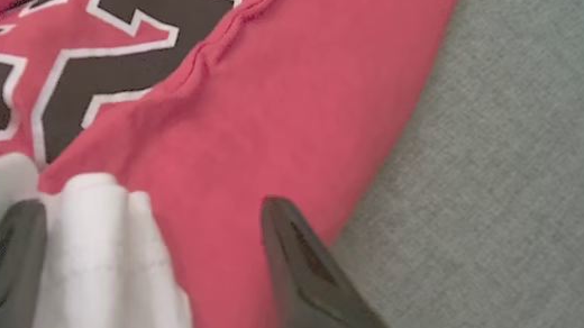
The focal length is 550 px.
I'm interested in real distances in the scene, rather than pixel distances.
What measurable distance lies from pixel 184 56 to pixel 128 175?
4.2 cm

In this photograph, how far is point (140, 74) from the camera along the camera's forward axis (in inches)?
5.40

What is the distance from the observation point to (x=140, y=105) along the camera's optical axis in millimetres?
125

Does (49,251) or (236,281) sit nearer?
(49,251)

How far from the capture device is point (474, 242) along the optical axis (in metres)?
0.157

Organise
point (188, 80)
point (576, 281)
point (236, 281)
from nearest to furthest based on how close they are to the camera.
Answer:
point (236, 281), point (188, 80), point (576, 281)

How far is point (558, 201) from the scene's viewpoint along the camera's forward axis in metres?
0.172

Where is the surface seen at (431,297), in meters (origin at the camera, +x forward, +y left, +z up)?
(0.145, -0.033, -0.032)

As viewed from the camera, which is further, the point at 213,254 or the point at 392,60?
the point at 392,60

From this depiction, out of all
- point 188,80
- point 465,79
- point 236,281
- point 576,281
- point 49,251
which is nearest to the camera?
point 49,251

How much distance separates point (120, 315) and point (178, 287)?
1.6 centimetres

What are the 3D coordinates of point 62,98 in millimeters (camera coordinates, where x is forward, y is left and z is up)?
(121, 53, 16)

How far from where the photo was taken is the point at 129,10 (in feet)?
0.486

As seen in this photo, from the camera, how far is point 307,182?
0.447 feet

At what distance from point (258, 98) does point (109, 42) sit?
0.138 feet

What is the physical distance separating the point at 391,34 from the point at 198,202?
85mm

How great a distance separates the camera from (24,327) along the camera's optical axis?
0.077m

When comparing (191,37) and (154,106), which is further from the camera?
(191,37)

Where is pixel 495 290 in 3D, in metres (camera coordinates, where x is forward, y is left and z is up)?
(0.152, -0.049, -0.031)

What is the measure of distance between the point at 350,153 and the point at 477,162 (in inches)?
1.72

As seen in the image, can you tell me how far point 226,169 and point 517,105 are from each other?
0.101m

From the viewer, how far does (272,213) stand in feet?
0.323

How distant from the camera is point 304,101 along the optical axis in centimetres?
14.9
